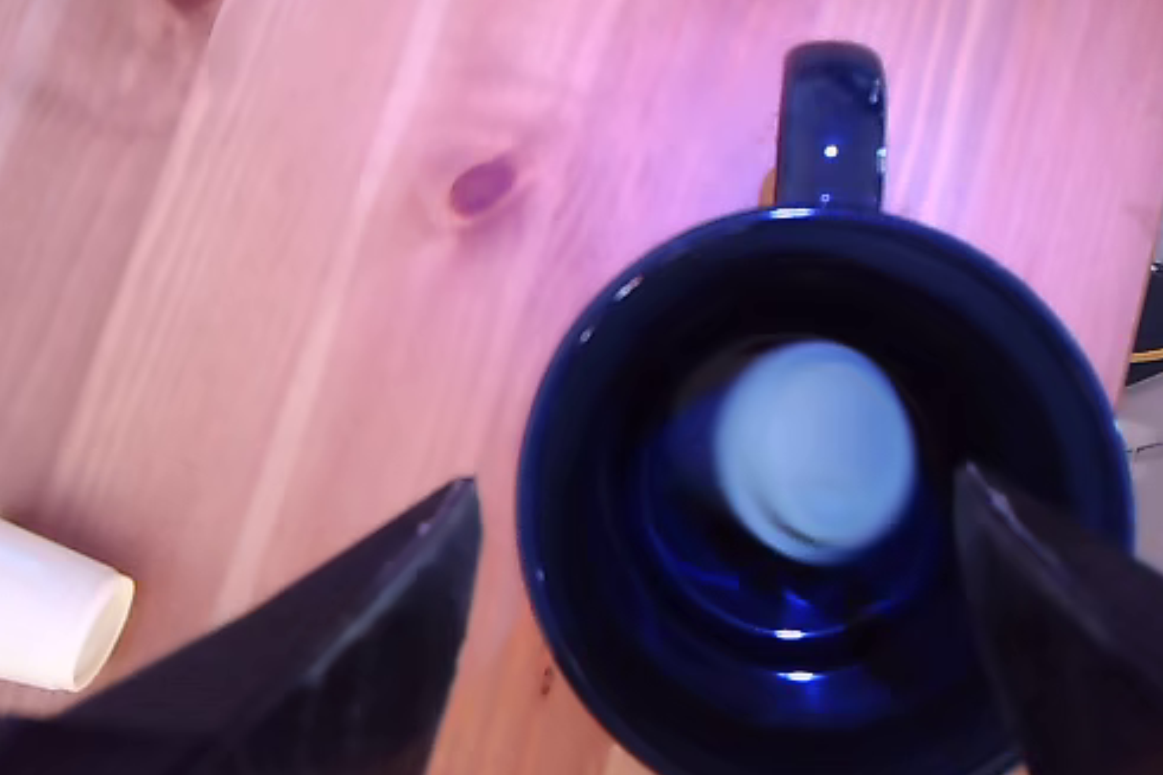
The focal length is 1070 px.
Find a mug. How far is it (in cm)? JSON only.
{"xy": [792, 690], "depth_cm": 16.5}
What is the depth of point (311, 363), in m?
0.25
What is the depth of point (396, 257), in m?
0.25
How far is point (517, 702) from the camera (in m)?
0.23
